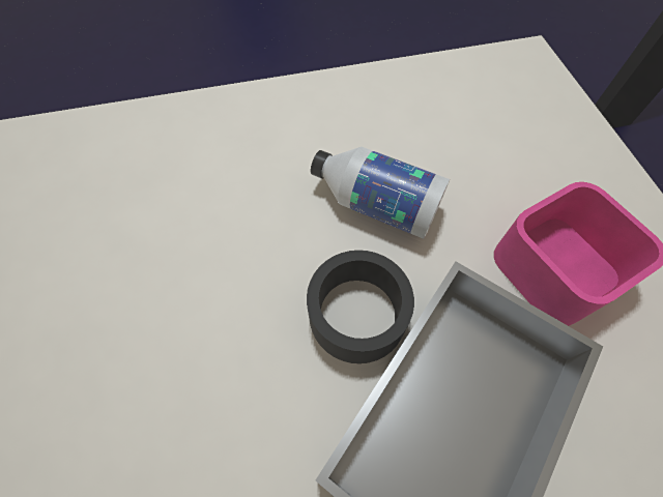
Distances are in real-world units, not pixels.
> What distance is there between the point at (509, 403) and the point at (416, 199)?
21 cm
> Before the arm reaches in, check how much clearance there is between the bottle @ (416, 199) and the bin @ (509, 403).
4 cm
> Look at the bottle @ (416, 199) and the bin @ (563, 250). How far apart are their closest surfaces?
7 cm
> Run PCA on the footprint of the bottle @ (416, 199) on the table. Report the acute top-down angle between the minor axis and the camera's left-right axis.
63 degrees
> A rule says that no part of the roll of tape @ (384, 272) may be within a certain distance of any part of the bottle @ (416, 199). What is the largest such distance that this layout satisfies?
5 cm
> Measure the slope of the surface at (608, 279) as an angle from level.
0 degrees
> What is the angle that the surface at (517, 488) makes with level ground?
90 degrees
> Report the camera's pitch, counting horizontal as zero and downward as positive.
62 degrees
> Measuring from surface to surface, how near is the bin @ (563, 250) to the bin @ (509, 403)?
2 cm
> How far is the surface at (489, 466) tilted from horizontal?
0 degrees
